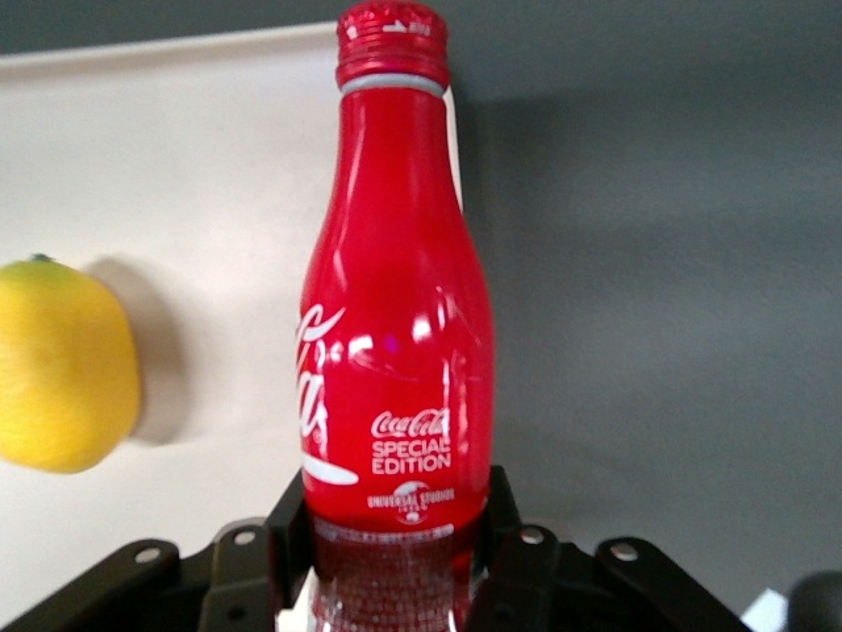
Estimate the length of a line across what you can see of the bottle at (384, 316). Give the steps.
Actual size ~ 4.3 cm
Endpoints: (301, 316), (491, 316)
Size in the image = 491 - 301 = 190 px
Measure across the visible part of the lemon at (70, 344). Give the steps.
Actual size ~ 7.7 cm
Endpoints: (70, 267), (70, 472)
Size in the image = 472 - 267 = 205 px
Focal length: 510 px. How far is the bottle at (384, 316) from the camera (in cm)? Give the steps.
Distance = focal length * actual size / size in the image = 510 * 4.3 / 190 = 11.5 cm
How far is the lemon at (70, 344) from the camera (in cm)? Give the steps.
Distance = focal length * actual size / size in the image = 510 * 7.7 / 205 = 19.2 cm
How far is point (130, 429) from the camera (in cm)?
22.7
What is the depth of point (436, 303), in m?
0.11
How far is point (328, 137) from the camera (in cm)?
20.6
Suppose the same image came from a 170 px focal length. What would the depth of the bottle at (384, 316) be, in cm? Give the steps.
Distance = focal length * actual size / size in the image = 170 * 4.3 / 190 = 3.8 cm
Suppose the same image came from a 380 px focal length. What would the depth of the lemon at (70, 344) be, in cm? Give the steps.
Distance = focal length * actual size / size in the image = 380 * 7.7 / 205 = 14.3 cm
